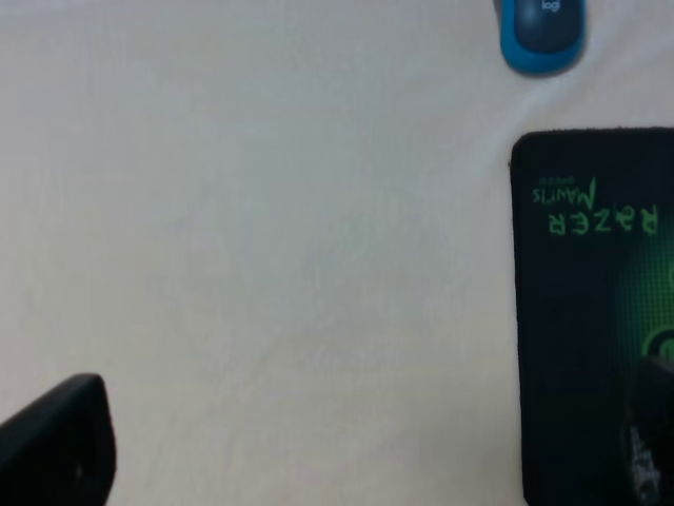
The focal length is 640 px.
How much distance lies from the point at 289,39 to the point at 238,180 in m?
0.102

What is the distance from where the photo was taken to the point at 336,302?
0.424m

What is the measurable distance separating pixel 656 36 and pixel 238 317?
1.114ft

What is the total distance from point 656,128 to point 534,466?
9.37 inches

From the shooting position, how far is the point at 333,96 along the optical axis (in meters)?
0.433

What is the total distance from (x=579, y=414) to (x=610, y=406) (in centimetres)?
2.1

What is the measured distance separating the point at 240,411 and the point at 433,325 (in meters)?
0.138

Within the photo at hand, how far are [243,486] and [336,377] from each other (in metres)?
0.091

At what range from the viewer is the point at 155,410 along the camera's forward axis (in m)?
0.418

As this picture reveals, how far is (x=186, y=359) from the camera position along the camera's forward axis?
0.420 metres

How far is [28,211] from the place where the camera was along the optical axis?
16.73 inches

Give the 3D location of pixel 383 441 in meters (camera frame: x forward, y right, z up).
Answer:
(0.419, 0.030, -0.125)

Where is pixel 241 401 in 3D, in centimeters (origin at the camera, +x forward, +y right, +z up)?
(41.9, -6.2, -9.9)

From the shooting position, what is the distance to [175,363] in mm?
420

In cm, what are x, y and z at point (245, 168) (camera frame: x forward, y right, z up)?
(42.9, -6.1, 5.5)

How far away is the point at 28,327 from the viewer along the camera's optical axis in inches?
16.54

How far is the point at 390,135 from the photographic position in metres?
0.431

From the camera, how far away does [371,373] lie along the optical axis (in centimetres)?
42.1
